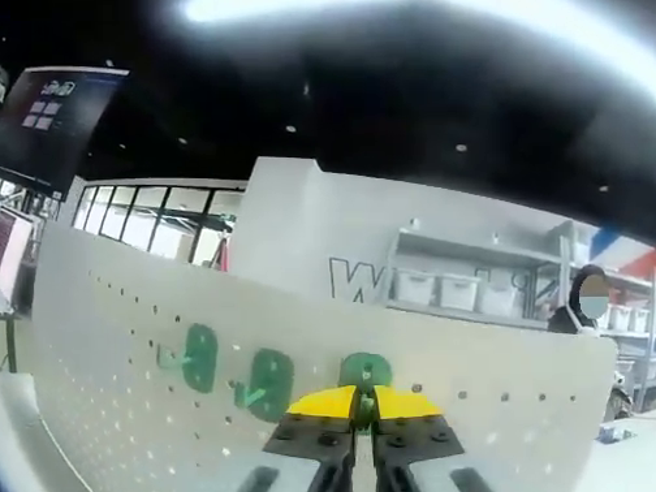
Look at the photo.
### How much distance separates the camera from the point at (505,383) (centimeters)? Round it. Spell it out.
Eleven centimetres.

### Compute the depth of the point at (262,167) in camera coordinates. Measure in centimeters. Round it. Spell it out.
Two hundred ninety-nine centimetres.

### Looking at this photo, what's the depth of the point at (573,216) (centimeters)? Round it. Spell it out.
Two hundred twenty-six centimetres.

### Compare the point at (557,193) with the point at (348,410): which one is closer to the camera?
The point at (348,410).

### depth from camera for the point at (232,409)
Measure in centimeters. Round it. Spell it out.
Fourteen centimetres.

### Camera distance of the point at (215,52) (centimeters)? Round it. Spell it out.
One hundred seventy-three centimetres.

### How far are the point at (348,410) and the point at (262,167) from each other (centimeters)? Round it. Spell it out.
Three hundred fifteen centimetres.

